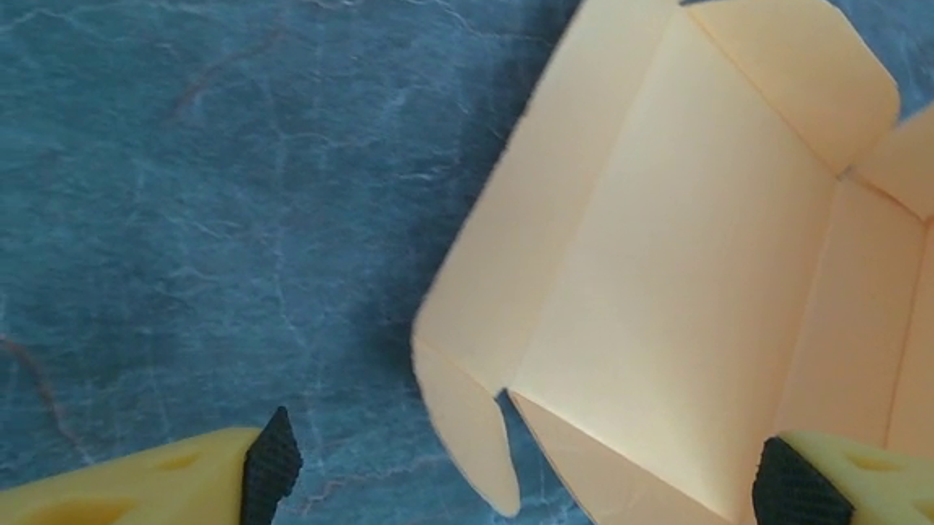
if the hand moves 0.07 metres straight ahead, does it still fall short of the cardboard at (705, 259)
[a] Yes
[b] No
a
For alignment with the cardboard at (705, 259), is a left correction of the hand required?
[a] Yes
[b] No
b
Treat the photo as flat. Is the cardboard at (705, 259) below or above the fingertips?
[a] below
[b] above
b
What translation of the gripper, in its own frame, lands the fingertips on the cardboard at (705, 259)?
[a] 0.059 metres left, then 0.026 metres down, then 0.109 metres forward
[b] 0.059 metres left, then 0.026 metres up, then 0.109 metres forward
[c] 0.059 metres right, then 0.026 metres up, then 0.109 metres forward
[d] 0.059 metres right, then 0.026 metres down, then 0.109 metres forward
d
